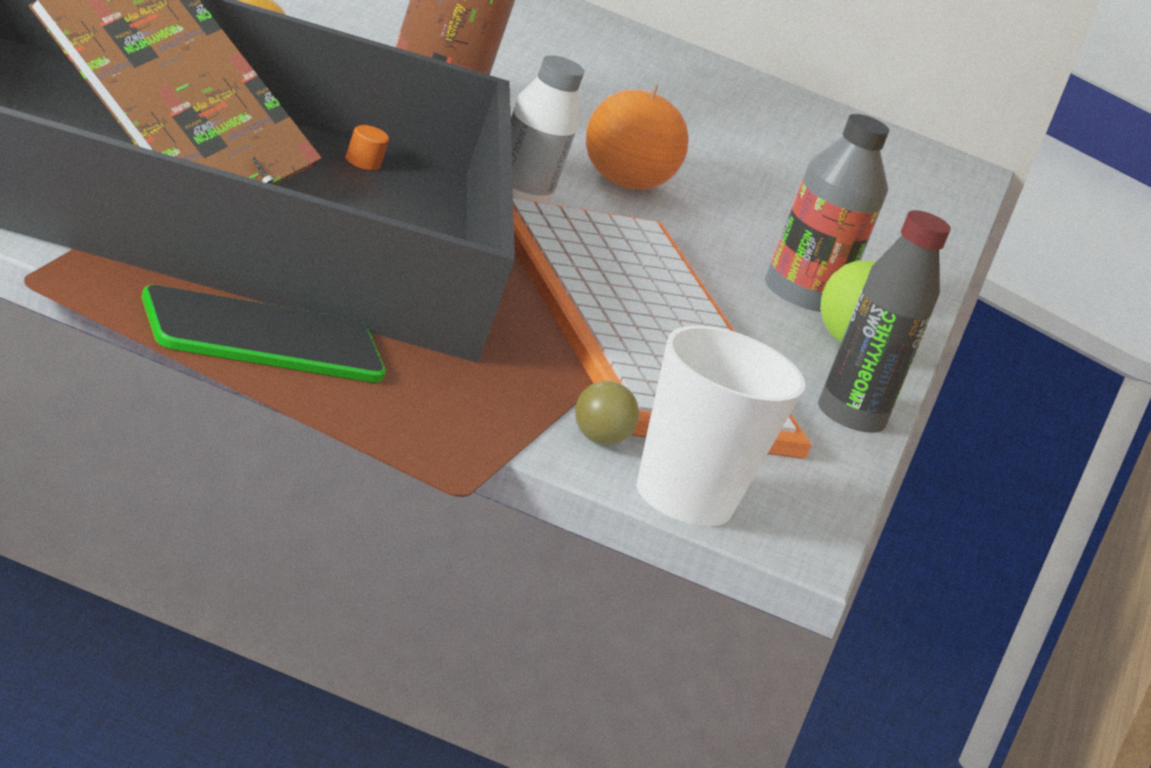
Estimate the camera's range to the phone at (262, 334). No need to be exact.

7 ft

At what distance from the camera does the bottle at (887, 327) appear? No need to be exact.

8 ft

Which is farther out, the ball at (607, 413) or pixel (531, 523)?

Pixel (531, 523)

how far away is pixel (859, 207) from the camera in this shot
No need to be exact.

8 ft

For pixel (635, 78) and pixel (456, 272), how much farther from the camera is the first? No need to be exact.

2 ft

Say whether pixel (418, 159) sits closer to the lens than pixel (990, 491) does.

Yes

